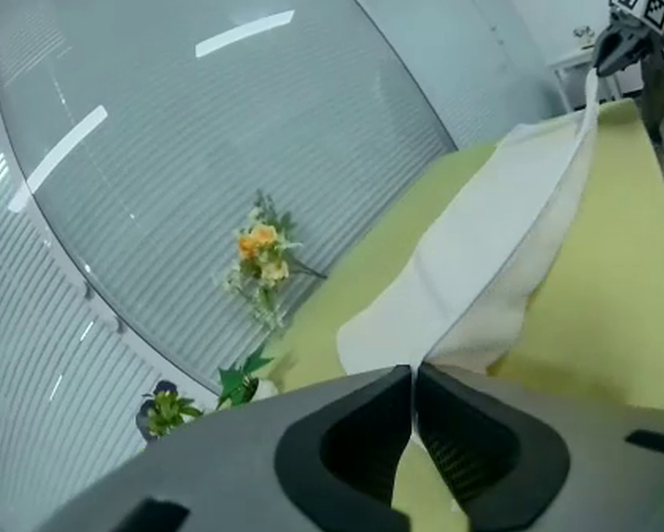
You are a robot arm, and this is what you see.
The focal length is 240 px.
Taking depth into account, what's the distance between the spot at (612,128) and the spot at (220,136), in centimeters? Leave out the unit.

80.3

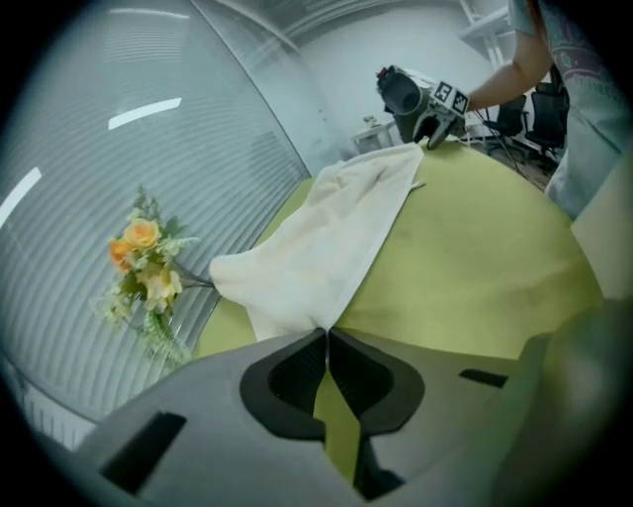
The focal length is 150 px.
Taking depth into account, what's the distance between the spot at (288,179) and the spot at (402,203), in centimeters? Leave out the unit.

55.4

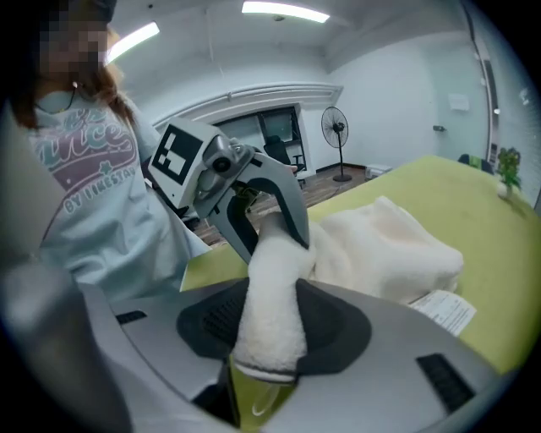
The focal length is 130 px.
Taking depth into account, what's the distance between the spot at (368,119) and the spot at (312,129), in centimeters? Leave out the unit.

128.7

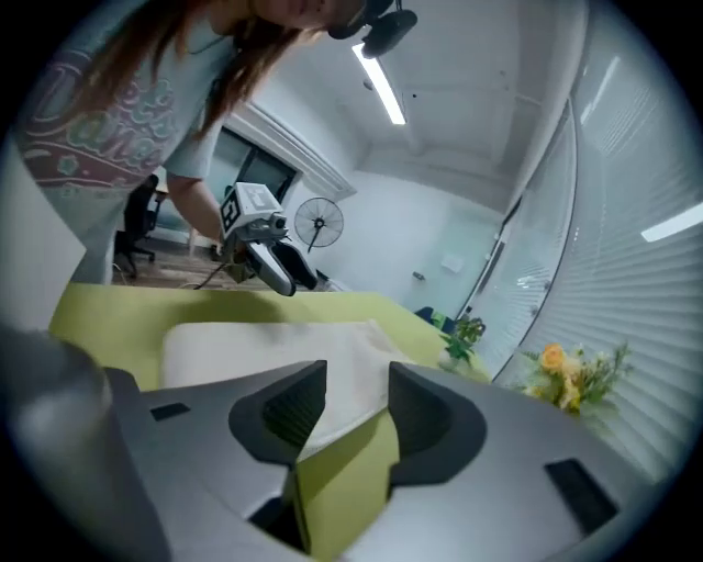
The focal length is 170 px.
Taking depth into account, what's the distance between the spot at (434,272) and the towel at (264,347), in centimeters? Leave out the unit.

231.5

